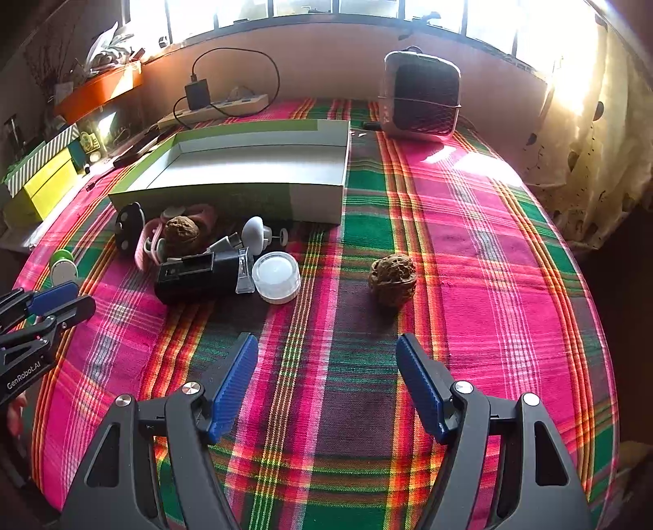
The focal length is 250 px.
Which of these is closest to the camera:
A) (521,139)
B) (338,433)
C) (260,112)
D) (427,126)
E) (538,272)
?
(338,433)

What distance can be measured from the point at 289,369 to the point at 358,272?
0.075 m

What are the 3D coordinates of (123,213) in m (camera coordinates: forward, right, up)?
(0.168, -0.183, 0.054)

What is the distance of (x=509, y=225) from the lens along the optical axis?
0.197m

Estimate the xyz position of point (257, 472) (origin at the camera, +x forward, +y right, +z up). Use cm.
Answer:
(8.7, -3.1, -9.3)

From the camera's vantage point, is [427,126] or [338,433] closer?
[338,433]

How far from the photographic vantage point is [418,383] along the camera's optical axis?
0.083m

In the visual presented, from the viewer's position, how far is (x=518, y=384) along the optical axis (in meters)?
0.107

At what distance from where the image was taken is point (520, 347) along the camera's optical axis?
0.402ft

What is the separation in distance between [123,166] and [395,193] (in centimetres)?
44.5

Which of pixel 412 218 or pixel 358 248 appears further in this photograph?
pixel 412 218

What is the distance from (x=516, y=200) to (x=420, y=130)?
0.158 m

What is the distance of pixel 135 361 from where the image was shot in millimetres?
117

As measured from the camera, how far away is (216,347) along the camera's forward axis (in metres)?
0.128

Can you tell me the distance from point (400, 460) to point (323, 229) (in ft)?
0.518

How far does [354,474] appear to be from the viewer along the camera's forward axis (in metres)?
0.088

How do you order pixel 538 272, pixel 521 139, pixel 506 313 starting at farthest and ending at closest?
pixel 521 139 > pixel 538 272 > pixel 506 313

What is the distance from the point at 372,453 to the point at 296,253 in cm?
13.1

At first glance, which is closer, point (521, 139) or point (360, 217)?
point (360, 217)

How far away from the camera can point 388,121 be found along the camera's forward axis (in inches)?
11.30

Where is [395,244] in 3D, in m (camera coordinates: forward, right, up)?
(0.176, 0.051, 0.021)

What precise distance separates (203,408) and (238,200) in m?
0.152

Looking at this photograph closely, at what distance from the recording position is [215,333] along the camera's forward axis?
0.134 m
